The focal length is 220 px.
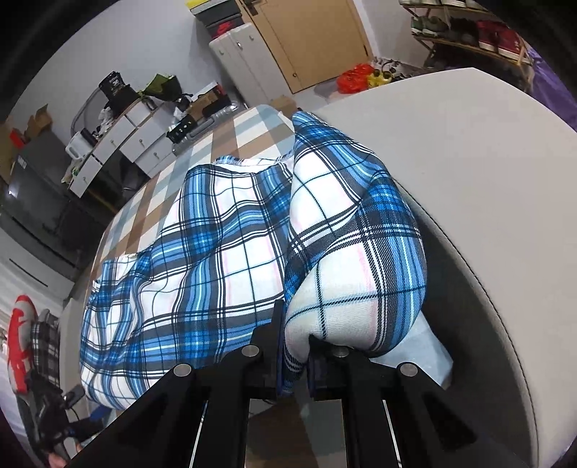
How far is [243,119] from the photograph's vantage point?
0.445 metres

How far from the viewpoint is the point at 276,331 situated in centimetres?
9.6

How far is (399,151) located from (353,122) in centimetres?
6.9

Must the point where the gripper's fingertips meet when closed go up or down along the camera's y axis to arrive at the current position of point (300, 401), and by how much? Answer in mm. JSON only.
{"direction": "down", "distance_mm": 70}

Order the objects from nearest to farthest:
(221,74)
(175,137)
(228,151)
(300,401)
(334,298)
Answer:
(334,298) < (300,401) < (228,151) < (175,137) < (221,74)

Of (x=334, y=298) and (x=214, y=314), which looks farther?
(x=214, y=314)

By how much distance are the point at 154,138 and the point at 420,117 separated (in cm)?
152.5

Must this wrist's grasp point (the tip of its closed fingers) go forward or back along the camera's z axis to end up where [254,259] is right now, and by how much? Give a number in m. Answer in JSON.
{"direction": "forward", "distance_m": 0.054}

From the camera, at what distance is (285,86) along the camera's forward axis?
1114mm

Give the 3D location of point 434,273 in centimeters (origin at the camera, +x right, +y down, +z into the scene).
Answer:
(9.1, 1.6, 12.4)

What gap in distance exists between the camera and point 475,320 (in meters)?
0.091

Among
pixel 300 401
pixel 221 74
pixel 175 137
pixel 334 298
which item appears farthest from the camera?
pixel 221 74

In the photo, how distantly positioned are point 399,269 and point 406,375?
4.2cm

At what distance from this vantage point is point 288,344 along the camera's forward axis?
9.3cm

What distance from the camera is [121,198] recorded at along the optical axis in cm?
138.9

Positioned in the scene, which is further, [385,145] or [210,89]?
[210,89]

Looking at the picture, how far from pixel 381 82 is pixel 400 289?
59.01 inches

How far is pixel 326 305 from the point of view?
0.084 metres

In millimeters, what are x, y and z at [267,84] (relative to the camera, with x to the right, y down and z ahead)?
(-162, -989, 1069)

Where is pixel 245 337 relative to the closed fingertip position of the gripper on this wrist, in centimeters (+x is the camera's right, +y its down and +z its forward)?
(-3.7, 2.9, 2.3)

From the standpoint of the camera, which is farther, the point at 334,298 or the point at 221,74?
the point at 221,74

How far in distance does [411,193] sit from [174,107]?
1737mm

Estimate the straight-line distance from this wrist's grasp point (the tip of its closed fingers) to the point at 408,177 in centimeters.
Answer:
11.8

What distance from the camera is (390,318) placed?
0.079 meters

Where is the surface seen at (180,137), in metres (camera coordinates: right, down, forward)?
(-0.619, -0.606, 0.995)

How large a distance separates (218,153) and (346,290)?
1.332 feet

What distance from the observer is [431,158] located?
13.7cm
